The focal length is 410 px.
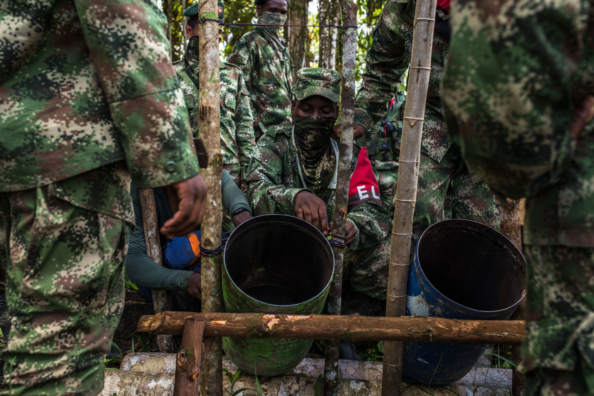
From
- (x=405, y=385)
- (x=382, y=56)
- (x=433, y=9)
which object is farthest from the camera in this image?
(x=382, y=56)

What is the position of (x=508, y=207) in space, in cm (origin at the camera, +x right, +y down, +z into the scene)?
(128, 6, 250)

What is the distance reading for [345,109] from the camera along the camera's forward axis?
84.5 inches

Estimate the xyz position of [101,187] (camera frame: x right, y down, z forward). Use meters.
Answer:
(-0.55, -0.03, 1.16)

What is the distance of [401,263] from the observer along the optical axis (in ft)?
6.75

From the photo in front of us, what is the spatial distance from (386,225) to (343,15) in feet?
4.75

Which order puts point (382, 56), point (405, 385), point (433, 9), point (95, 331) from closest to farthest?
point (95, 331) → point (433, 9) → point (405, 385) → point (382, 56)

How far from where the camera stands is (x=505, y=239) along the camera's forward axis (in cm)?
220

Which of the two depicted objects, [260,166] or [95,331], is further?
[260,166]

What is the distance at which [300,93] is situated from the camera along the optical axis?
2.95 metres

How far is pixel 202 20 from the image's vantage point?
198 centimetres

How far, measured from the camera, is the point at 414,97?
75.8 inches

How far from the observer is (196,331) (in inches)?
66.4

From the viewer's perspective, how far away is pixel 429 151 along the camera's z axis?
8.32ft

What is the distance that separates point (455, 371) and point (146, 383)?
5.46ft

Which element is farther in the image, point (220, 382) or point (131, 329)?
point (131, 329)

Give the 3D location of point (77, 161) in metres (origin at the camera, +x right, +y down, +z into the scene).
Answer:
(-0.58, -0.10, 1.10)

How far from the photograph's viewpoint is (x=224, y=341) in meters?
2.24

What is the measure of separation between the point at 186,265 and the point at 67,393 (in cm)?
173

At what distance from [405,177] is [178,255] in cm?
170

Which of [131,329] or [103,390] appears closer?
[103,390]

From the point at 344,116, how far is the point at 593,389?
161 cm

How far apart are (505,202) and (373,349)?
216 cm
